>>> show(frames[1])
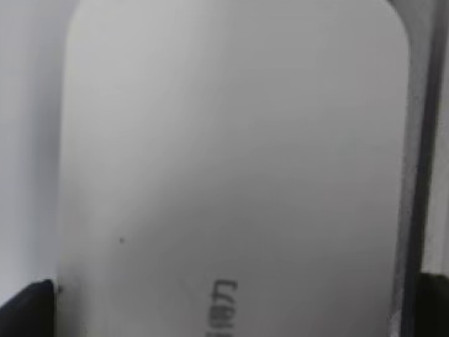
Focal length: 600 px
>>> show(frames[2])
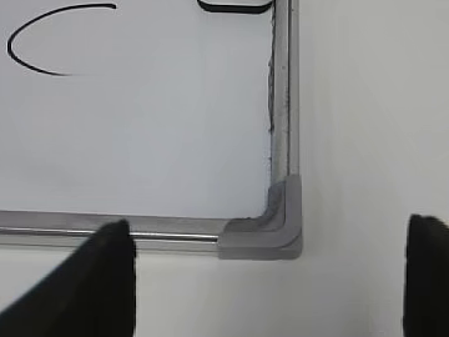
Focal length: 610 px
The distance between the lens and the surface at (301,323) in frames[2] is 0.328 m.
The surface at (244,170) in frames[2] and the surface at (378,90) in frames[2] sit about 0.112 m from each other.
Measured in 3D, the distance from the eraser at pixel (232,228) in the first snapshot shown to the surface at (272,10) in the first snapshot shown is 0.039 m.
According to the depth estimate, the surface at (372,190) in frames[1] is 0.108 m from the camera.
